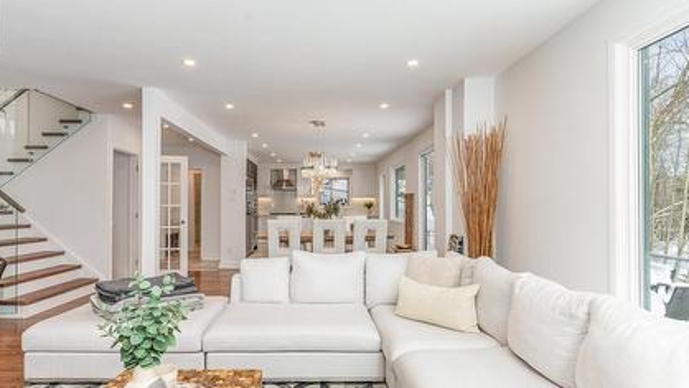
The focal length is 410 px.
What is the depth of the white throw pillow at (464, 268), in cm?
302.2
